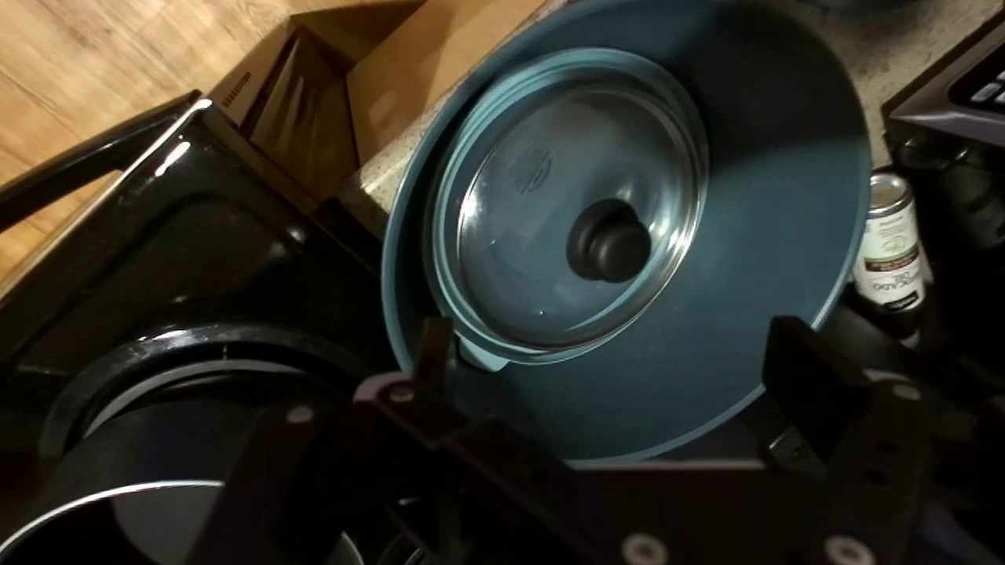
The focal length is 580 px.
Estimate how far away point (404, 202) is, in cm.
28.0
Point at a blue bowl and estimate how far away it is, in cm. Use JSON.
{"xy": [777, 236], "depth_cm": 40.3}
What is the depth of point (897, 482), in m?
0.083
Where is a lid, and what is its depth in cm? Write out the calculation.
Position in the image: (542, 212)
Edges: (491, 352), (639, 55)
Apparent span = √((639 − 491)² + (352 − 55)²) = 332 px
Physical span ≈ 21.2 cm
Distance = focal length × physical span ÷ apparent span = 580 × 21.2 ÷ 332 = 37.0 cm
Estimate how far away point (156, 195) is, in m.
0.307
